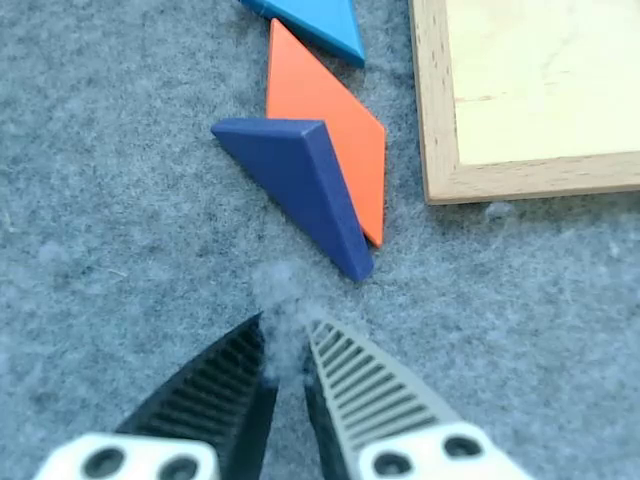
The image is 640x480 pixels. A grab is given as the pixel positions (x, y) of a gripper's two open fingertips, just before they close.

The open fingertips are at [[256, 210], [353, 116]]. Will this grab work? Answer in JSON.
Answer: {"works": true}

